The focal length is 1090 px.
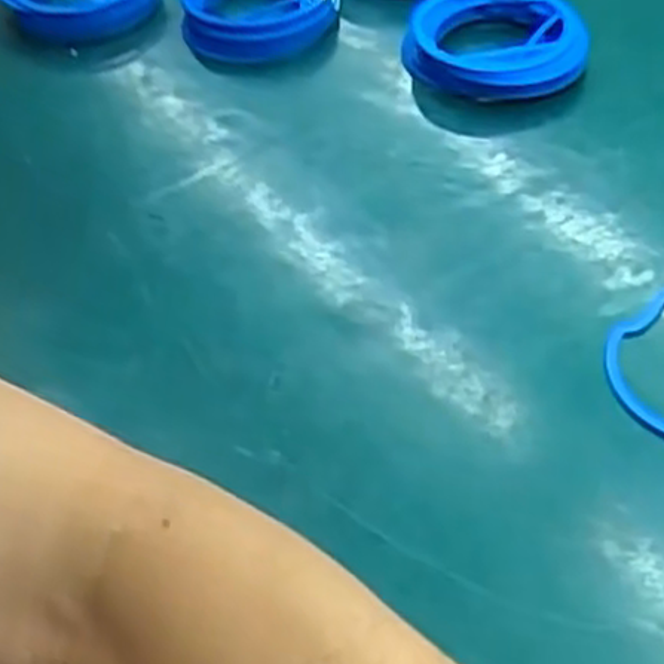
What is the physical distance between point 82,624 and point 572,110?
42.9 centimetres

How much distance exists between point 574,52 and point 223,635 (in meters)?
0.44

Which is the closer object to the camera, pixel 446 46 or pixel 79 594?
pixel 79 594

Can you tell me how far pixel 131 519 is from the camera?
0.971ft

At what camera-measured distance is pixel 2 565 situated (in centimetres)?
28.4

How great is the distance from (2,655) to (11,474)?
0.169 ft

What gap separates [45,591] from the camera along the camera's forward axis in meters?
0.29

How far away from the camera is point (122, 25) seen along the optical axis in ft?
2.24

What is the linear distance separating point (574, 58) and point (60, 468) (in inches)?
16.84

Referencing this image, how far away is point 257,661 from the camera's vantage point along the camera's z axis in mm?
278

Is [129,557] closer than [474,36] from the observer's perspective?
Yes

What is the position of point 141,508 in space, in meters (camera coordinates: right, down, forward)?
(-0.052, 0.048, 0.298)

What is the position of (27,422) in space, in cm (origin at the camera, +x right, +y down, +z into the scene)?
(-8.5, 2.5, 30.7)

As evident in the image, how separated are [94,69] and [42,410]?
42.6 cm

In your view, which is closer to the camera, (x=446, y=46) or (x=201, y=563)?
(x=201, y=563)

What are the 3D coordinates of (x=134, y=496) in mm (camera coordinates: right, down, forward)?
(-54, 45, 301)

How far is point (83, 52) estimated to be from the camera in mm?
691

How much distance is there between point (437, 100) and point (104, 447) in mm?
381

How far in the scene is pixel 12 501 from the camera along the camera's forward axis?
0.29m

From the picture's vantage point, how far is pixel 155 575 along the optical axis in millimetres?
289

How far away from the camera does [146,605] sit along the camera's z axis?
11.29 inches
